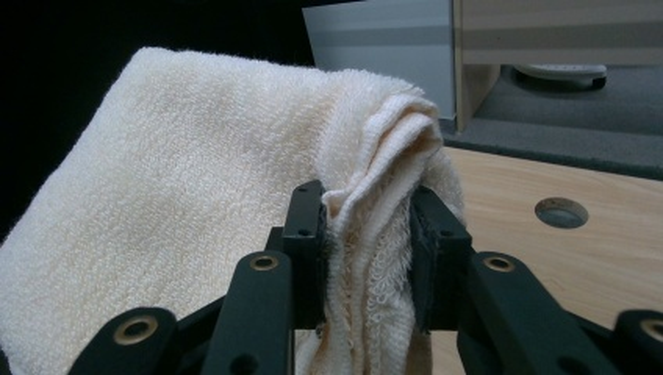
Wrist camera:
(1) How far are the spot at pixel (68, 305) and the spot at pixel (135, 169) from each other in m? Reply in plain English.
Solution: Approximately 0.059 m.
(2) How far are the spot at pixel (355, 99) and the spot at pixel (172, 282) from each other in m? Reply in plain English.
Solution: Approximately 0.095 m.
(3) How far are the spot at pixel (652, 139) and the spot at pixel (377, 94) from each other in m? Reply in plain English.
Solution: Approximately 1.609 m.
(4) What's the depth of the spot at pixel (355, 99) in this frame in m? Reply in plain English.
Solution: Its depth is about 0.100 m.
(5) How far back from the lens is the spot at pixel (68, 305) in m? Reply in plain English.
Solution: 0.132 m.
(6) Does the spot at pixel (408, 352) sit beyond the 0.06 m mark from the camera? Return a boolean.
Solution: true
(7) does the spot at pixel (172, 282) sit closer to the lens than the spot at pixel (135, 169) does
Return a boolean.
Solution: true
